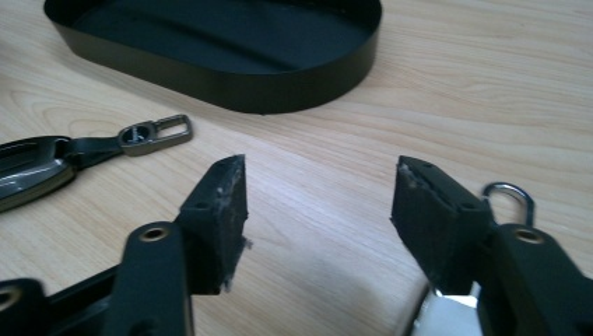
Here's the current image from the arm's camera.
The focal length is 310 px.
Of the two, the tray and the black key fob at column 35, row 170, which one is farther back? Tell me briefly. The tray is farther.
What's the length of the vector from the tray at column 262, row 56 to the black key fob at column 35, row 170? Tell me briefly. roughly 16.0 cm
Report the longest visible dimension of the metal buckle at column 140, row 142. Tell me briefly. Looks like 4.1 cm.
